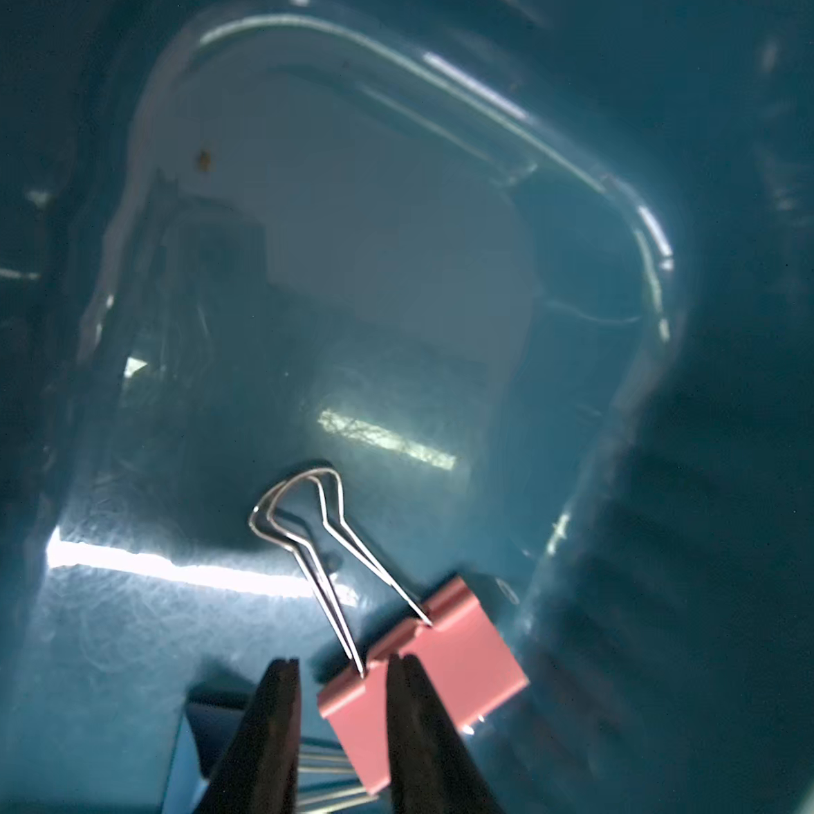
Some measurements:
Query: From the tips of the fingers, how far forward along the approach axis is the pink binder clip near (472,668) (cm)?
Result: Around 1.7 cm forward.
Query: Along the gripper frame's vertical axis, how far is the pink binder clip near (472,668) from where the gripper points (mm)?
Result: Move the gripper 23 mm down.
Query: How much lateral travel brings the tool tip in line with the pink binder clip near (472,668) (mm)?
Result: It's 34 mm right.
